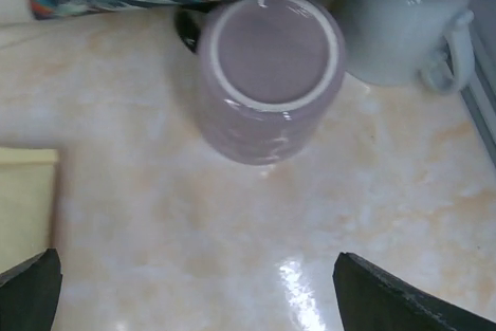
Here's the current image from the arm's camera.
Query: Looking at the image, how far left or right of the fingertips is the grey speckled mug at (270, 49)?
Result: right 3.8 centimetres
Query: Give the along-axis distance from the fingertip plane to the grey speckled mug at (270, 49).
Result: approximately 14.5 centimetres
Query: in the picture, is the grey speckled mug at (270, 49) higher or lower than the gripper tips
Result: higher
